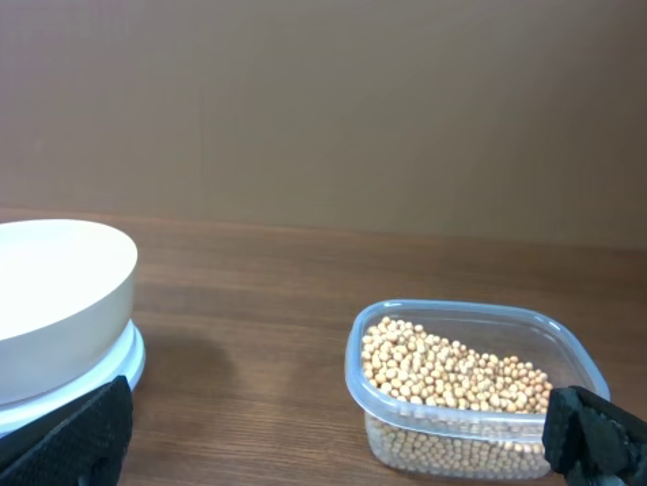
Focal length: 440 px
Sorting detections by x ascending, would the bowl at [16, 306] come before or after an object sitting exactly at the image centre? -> before
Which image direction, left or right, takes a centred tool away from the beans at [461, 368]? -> left
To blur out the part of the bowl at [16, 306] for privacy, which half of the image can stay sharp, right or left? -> right
